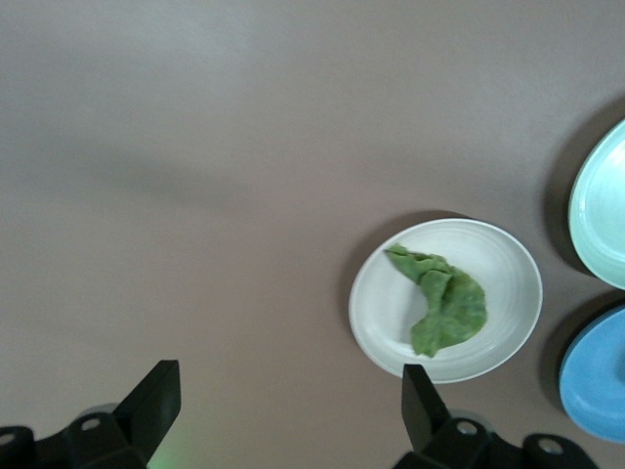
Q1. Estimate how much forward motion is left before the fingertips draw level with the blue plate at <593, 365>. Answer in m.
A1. 0.263 meters

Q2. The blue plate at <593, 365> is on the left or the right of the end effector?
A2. right

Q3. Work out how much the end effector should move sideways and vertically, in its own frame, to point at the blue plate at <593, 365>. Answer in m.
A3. 0.332 meters to the right; 0.109 meters down

